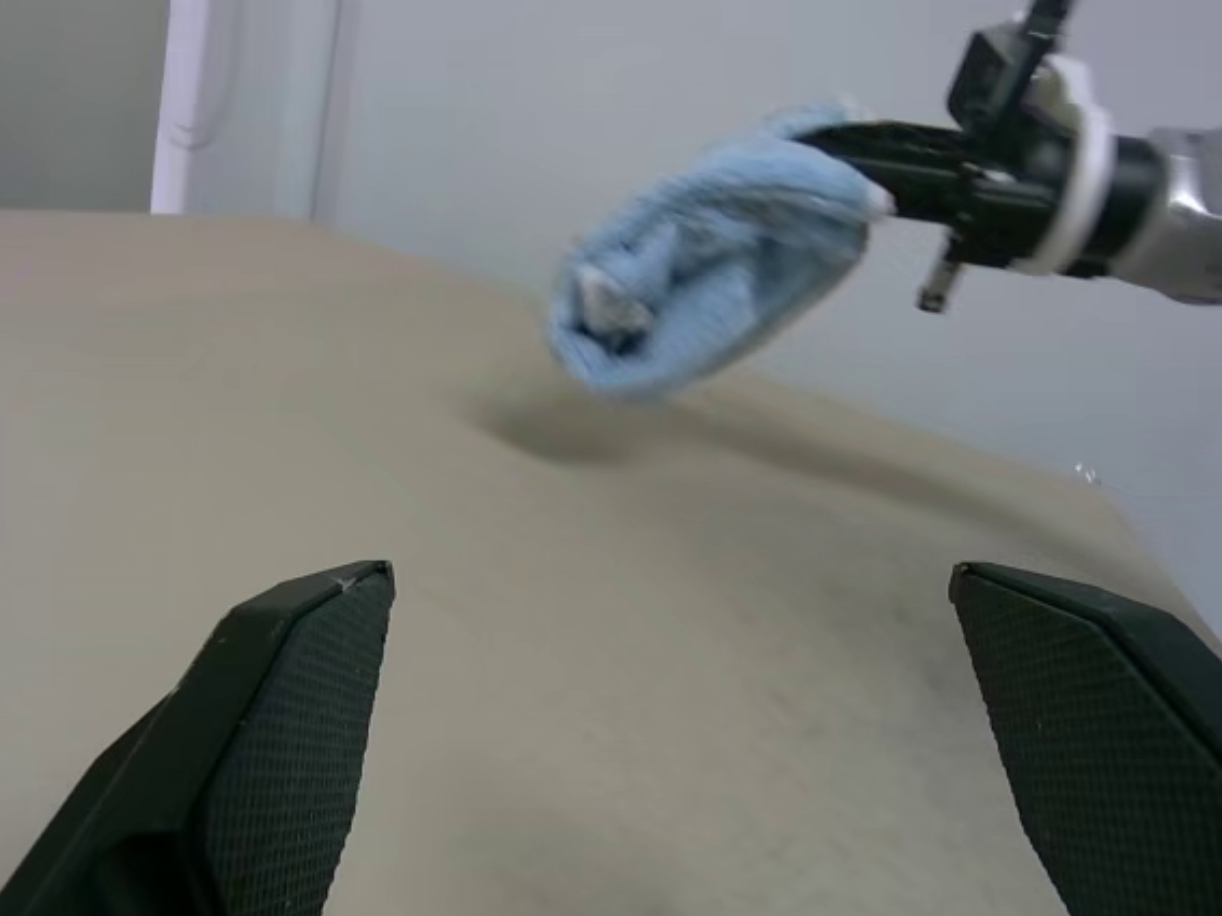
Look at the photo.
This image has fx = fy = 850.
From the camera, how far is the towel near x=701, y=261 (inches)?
13.2in
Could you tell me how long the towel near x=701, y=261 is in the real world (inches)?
5.6in
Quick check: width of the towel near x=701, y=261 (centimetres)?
7.2cm
